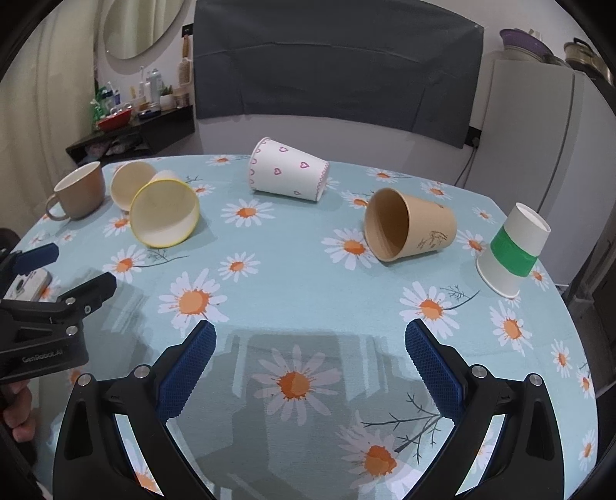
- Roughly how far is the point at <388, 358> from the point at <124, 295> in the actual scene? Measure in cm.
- About 22.9 cm.
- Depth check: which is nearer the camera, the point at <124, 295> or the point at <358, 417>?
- The point at <358, 417> is closer.
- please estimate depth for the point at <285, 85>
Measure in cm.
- Looks like 72.1 cm.
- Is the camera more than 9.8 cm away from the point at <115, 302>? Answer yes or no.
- Yes
